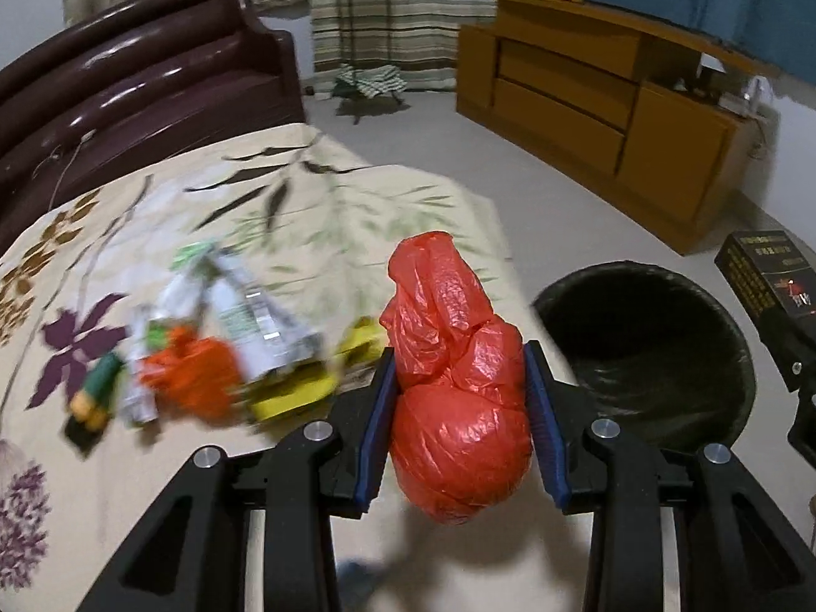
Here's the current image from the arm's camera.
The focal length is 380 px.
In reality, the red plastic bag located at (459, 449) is 1.4 in wide.
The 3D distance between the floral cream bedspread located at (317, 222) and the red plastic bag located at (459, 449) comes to 9.1 in.
